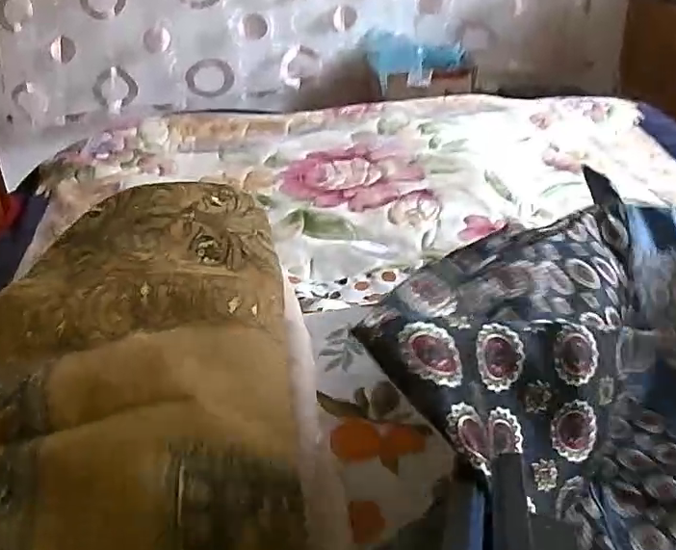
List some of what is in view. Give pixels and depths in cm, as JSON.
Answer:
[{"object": "small cardboard box", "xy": [423, 76], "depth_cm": 173.1}]

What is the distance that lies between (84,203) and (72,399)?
32.81 inches

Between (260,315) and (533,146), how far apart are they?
1.001 m

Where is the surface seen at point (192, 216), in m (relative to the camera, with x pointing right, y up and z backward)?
(-0.076, 0.031, -0.303)

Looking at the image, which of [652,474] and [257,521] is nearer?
[257,521]

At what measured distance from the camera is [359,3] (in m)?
1.772

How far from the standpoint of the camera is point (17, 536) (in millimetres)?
180

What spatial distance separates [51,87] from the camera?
5.643 feet

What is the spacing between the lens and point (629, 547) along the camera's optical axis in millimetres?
195

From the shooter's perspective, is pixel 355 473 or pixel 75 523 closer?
pixel 75 523

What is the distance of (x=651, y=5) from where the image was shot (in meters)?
1.756

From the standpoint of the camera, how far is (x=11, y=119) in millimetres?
1743

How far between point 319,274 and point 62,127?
4.714ft

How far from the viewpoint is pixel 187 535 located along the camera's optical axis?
172 mm

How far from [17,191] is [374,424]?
1100 mm

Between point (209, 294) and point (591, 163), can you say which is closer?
point (209, 294)

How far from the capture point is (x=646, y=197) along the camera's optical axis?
95.7cm

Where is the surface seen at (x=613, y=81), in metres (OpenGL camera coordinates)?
(1.007, 0.766, -2.022)
